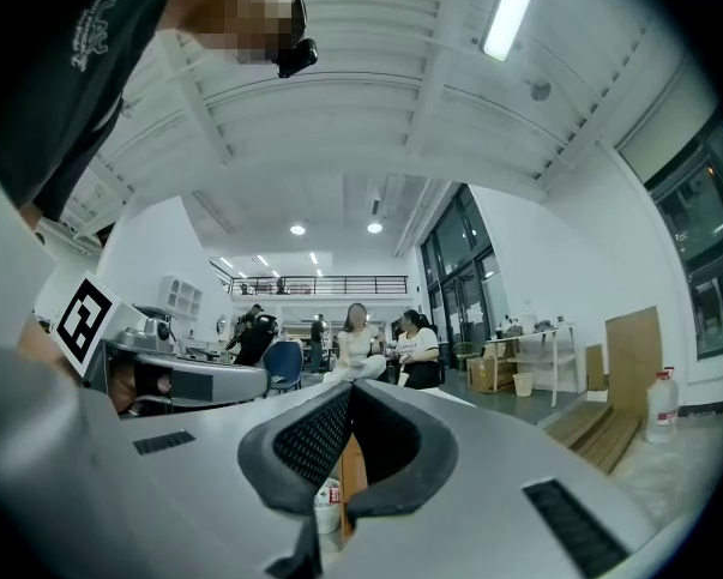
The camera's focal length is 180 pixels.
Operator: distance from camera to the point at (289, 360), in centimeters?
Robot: Close to 178.4 cm.
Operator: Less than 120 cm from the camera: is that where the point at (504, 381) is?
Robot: nope
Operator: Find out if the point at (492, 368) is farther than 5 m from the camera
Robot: nope
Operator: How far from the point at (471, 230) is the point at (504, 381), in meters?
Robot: Around 3.432 m.
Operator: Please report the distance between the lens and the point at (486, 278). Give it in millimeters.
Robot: Roughly 3560 mm.
